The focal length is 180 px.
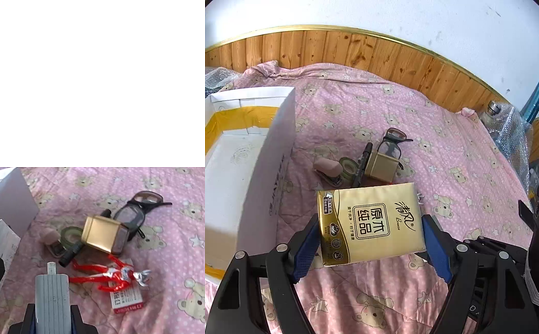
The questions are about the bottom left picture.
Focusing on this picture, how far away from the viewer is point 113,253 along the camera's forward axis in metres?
0.25

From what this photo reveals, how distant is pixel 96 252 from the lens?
0.28 meters

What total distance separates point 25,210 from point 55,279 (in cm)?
28.0

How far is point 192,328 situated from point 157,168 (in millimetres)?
401

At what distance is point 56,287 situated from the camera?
10.7 cm

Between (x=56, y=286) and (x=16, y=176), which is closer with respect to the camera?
(x=56, y=286)

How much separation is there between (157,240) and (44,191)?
33.3cm

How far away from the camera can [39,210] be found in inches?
15.50

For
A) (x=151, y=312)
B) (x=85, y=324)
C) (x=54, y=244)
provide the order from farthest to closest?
(x=54, y=244) > (x=151, y=312) > (x=85, y=324)

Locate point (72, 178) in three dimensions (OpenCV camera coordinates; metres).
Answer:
(-0.073, -0.204, 0.473)

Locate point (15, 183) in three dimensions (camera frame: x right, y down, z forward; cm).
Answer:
(-16.0, -13.5, 29.9)

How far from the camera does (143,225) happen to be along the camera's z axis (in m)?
0.31

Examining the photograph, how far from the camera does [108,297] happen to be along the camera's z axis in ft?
0.76

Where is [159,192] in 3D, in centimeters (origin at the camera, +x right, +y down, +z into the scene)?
(13.5, -12.8, 37.4)

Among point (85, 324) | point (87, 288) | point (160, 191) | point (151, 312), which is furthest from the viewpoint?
point (160, 191)

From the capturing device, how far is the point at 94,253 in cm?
28.2

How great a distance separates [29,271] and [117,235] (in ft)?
0.50

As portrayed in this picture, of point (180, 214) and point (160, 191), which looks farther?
point (160, 191)

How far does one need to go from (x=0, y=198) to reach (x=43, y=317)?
0.26m

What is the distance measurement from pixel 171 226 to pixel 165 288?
0.12 m

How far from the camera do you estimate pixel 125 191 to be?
0.39 meters

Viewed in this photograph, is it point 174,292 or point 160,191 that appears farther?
point 160,191

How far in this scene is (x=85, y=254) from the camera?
284 mm
